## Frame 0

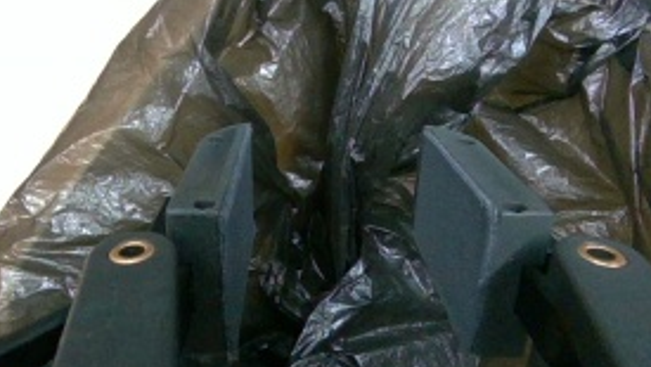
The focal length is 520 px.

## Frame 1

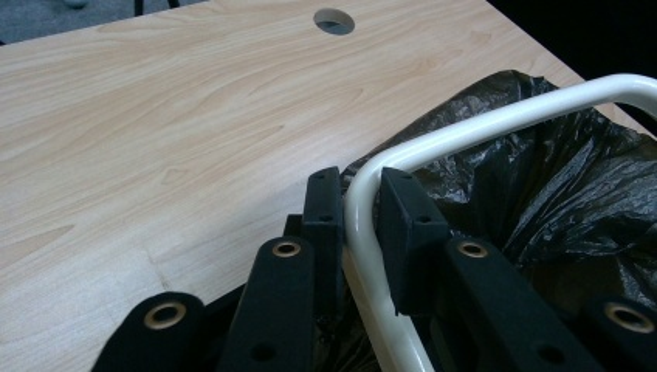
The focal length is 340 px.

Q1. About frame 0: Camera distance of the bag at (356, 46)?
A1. That's 6.1 inches.

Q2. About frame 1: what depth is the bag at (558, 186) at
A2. It's 6.2 inches away.

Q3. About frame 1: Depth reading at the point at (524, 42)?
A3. 17.8 inches or so.

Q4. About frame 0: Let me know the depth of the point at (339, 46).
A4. Close to 6.6 inches.

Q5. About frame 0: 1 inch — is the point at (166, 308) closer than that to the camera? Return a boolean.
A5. false

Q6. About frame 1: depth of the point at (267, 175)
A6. 11.0 inches or so.

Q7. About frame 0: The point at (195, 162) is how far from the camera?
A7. Roughly 3.6 inches.

